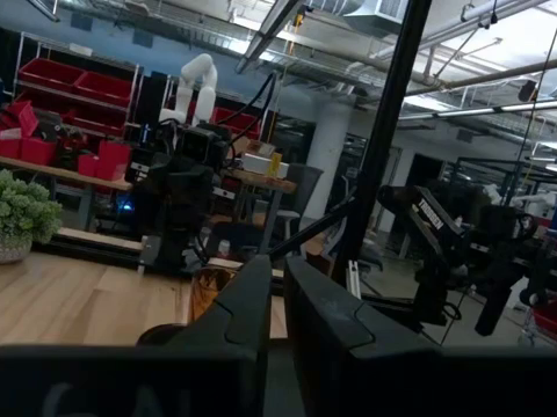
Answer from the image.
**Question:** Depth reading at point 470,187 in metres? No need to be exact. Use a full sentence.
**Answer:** Seen from the camera, point 470,187 lies at a depth of 4.8 m.

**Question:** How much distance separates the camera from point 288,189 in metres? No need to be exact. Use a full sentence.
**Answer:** Measured from the camera, point 288,189 is 2.3 m away.

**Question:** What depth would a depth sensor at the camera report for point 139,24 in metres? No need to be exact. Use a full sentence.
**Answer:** The estimated depth of point 139,24 from the camera is 4.0 m.

